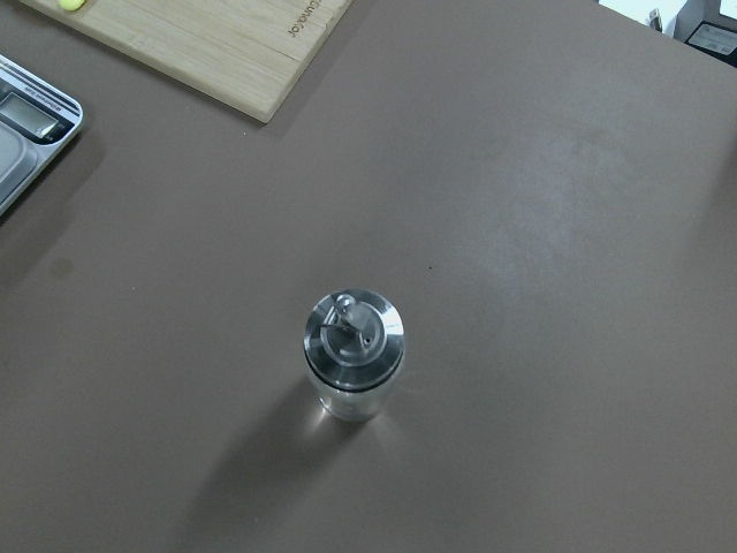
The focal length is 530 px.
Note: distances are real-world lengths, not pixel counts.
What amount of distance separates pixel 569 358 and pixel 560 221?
12.2 cm

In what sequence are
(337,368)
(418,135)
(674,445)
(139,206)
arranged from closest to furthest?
(337,368) < (674,445) < (139,206) < (418,135)

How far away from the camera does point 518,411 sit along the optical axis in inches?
16.57

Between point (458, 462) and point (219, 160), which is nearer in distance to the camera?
point (458, 462)

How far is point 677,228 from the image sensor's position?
474 millimetres

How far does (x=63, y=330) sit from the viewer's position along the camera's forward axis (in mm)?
428

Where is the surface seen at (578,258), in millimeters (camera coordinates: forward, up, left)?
(462, 14, -181)

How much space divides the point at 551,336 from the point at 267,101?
0.321 meters

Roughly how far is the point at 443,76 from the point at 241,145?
0.205 metres

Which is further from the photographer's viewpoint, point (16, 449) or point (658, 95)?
point (658, 95)

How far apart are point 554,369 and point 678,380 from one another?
4.03 inches

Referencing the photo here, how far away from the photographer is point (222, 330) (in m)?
0.433

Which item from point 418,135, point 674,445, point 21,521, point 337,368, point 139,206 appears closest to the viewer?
point 337,368

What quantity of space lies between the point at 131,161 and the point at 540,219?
0.368m

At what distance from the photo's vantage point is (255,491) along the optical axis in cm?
39.6

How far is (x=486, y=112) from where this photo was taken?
1.654 ft

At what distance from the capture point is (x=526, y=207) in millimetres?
475

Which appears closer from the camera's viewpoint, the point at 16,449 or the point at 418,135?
the point at 16,449

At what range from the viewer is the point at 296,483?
1.309 feet

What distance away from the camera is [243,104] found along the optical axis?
0.483 meters

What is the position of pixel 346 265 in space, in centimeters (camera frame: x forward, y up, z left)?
(45.3, 0.8, 2.0)

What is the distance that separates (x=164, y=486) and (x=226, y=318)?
13.3cm

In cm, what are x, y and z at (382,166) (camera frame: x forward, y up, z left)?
(48.3, 9.8, -1.2)
